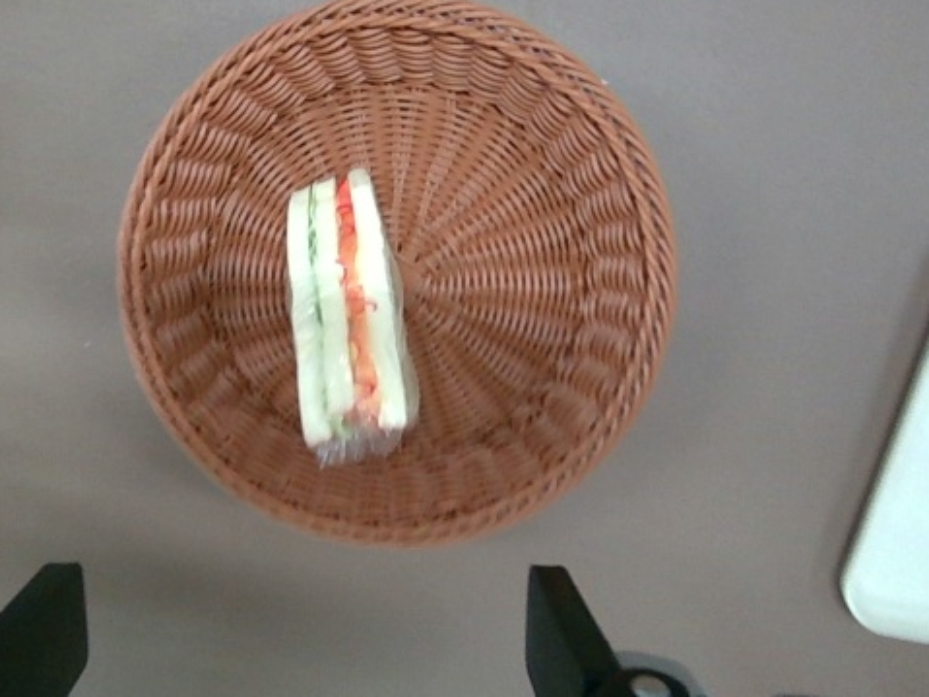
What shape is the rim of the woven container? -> Round
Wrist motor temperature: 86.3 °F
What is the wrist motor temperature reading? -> 86.3 °F
Gripper needs to go left or right to reach the basket seen at (518, 266)? Answer in JSON. -> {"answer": "right"}
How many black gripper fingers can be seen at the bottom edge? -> Two
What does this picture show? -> A wrapped sandwich lies in a round brown wicker basket on a grey surface, with black gripper fingers at the bottom and part of a white object at the right edge.
Robot self-check: advance 6 inches in gripper direction; still short of the basket seen at (518, 266)? Answer in JSON. -> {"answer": true}
Up or down in my own frame, to aim at the basket seen at (518, 266)? Answer in JSON. -> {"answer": "up"}
